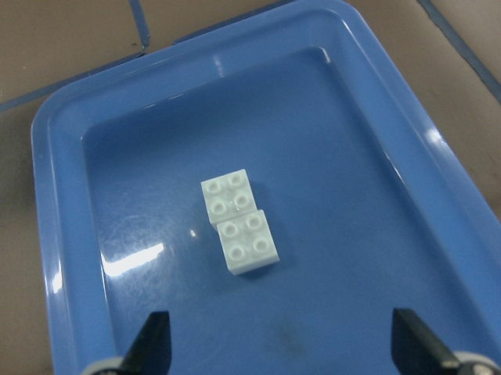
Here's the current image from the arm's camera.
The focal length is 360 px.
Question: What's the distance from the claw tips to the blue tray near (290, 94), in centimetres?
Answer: About 18.8cm from the blue tray near (290, 94).

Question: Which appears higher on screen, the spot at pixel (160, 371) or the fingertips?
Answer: The fingertips are higher in the picture.

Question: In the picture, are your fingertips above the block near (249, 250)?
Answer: No.

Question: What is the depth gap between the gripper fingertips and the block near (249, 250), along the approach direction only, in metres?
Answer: I'd say 0.064m.

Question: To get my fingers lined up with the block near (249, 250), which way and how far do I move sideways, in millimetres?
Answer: Roughly 14mm to the left.

